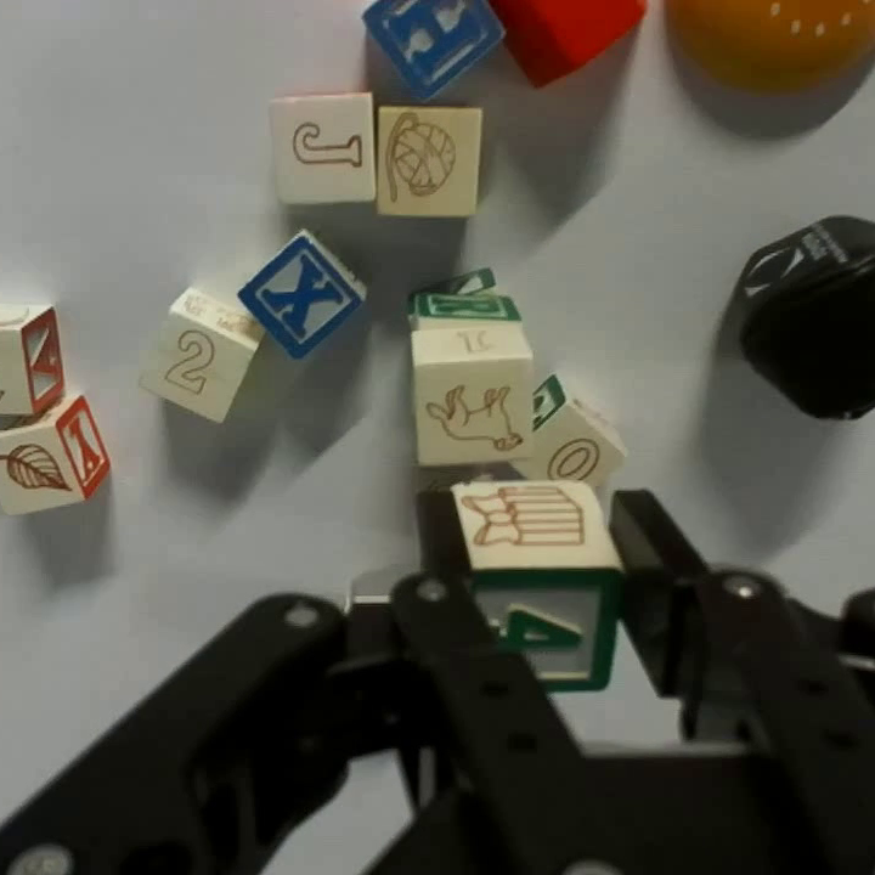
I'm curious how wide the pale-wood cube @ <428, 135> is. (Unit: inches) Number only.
1.1
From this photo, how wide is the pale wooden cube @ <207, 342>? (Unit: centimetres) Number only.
3.0
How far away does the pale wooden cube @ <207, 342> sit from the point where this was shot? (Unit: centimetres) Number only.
28.3
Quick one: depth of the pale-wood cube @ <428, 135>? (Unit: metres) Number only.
0.257
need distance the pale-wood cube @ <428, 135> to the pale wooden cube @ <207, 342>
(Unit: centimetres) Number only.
9.3
